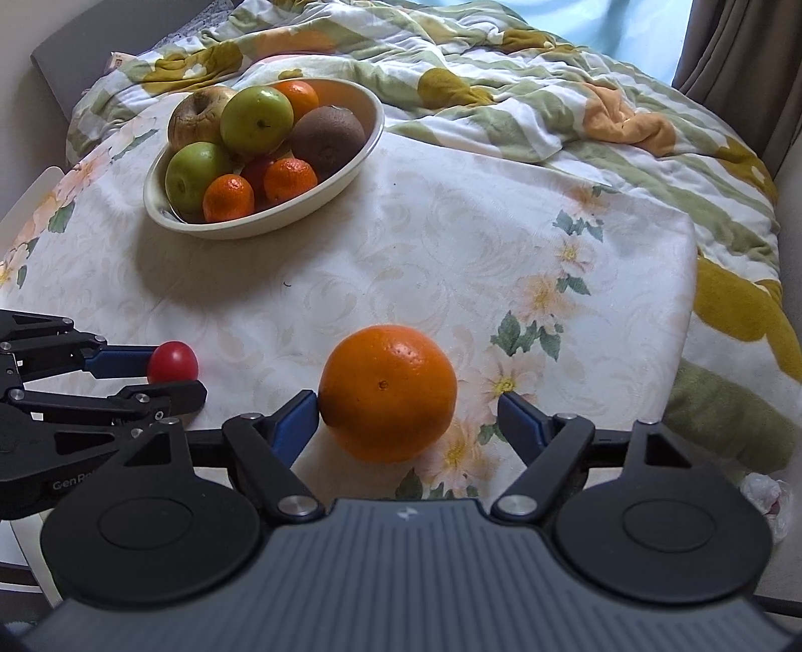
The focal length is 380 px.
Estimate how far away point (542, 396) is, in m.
0.170
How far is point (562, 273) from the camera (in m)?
0.205
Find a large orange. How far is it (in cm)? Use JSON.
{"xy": [388, 383], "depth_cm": 11.9}
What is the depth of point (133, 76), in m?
0.689
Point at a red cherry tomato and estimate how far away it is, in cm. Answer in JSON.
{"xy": [174, 360], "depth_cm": 16.4}
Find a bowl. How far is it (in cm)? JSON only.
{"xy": [332, 91], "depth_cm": 28.2}
